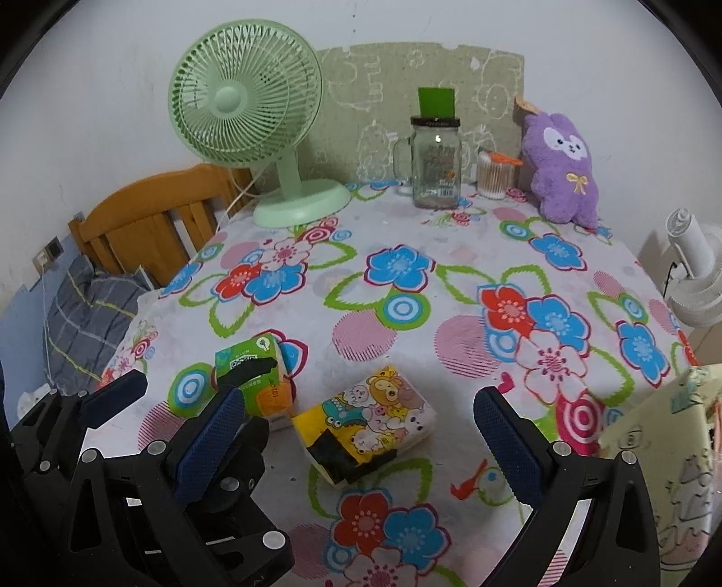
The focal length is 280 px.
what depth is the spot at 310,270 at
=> 30.5 centimetres.
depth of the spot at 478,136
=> Depth: 40.2 centimetres.
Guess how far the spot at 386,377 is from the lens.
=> It's 17.1 centimetres away.
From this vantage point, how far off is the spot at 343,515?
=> Maybe 12.9 centimetres.
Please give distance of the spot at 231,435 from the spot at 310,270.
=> Approximately 23.5 centimetres.
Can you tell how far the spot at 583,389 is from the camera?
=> Roughly 15.7 centimetres.
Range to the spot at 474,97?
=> Approximately 35.1 centimetres.
